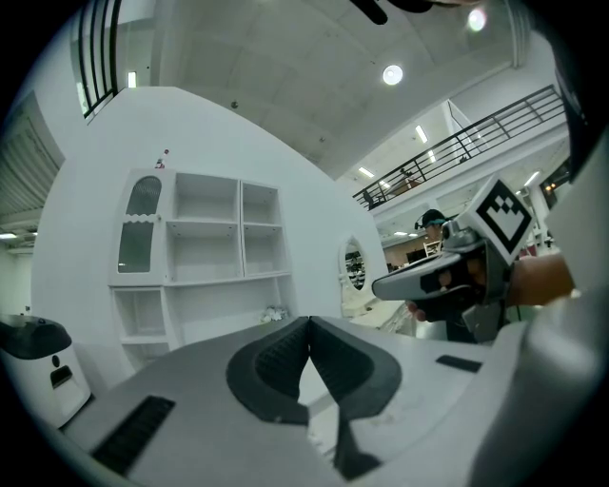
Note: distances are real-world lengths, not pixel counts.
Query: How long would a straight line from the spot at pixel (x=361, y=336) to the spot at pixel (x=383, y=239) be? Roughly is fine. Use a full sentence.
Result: Measured point to point, the spot at pixel (x=361, y=336) and the spot at pixel (x=383, y=239) are 22 ft apart.
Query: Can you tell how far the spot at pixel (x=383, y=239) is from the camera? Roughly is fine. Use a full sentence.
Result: From the viewpoint of this photo, the spot at pixel (x=383, y=239) is 19 ft away.
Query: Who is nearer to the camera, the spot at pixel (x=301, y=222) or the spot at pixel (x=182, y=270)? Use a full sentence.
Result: In the depth comparison of the spot at pixel (x=301, y=222) and the spot at pixel (x=182, y=270), the closer one is the spot at pixel (x=182, y=270).
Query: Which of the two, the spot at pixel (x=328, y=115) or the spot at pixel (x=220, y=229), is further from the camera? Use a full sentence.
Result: Of the pair the spot at pixel (x=328, y=115) and the spot at pixel (x=220, y=229), the one farther out is the spot at pixel (x=328, y=115).
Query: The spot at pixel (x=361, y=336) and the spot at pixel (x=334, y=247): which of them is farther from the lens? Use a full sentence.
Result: Of the pair the spot at pixel (x=361, y=336) and the spot at pixel (x=334, y=247), the one farther out is the spot at pixel (x=334, y=247).
